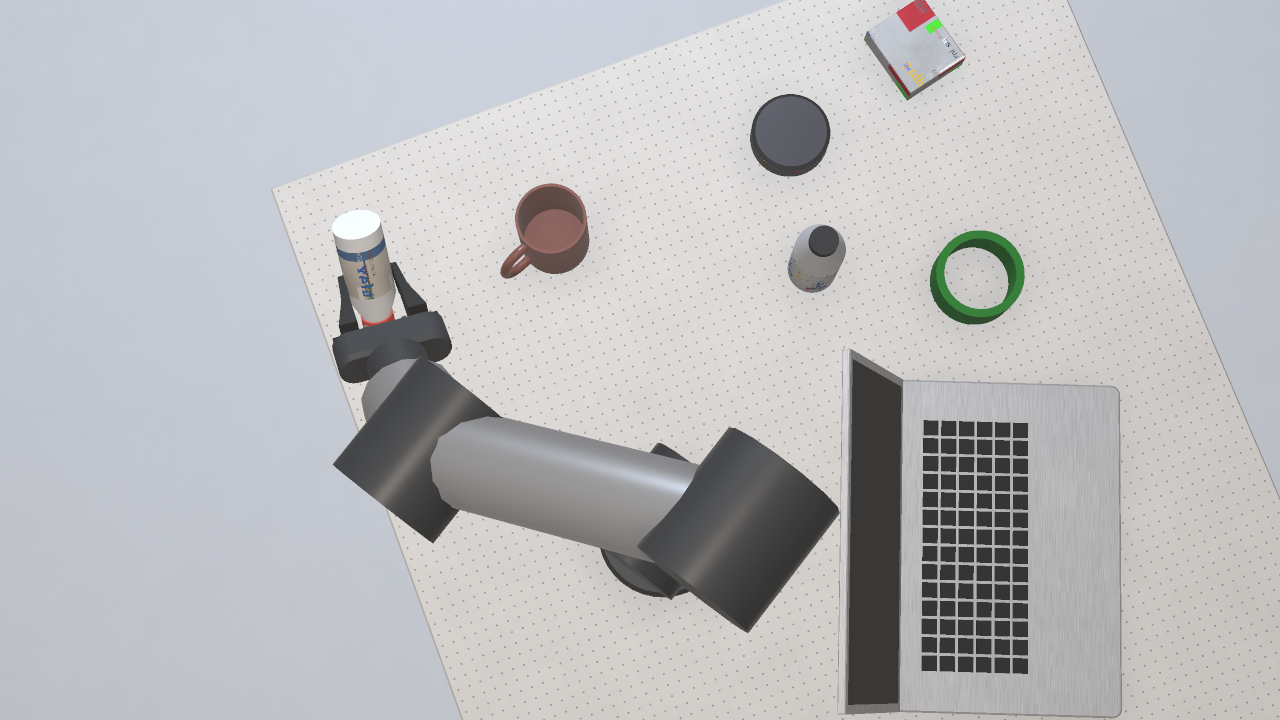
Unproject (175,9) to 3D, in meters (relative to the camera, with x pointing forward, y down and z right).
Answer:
(3.136, -0.543, -0.719)

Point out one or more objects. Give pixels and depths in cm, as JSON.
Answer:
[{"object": "can", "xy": [790, 135], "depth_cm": 217.3}]

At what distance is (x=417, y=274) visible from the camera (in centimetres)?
218.6

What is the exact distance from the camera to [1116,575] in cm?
212.5

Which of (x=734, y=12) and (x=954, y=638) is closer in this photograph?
(x=954, y=638)

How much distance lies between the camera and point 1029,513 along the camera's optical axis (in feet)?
7.00

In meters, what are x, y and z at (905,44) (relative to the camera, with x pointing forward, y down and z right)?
(2.192, -0.341, 0.287)

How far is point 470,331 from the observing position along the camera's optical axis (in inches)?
85.70

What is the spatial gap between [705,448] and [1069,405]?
38.9 cm

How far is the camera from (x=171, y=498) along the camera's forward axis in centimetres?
302.3

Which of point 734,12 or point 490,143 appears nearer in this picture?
point 490,143

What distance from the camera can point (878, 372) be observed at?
205.9 cm

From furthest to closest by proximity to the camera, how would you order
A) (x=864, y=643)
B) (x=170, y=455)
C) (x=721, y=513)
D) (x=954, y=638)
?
1. (x=170, y=455)
2. (x=954, y=638)
3. (x=864, y=643)
4. (x=721, y=513)

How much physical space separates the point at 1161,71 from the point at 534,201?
1376mm

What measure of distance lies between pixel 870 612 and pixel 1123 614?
0.31m

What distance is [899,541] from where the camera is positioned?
212.1cm

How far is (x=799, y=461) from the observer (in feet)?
7.07

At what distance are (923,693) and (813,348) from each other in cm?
38.1
